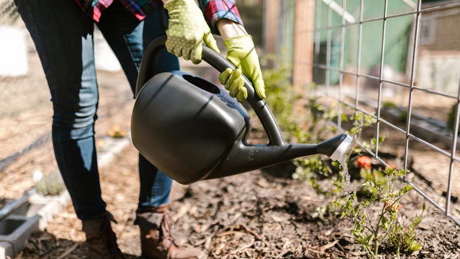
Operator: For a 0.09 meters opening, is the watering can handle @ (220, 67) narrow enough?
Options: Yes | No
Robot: Yes
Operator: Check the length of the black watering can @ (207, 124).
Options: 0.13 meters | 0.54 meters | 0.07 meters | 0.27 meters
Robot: 0.54 meters
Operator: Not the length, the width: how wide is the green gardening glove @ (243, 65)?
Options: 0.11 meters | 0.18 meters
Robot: 0.11 meters
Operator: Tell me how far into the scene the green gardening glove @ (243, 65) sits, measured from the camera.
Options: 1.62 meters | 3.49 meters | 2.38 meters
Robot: 1.62 meters
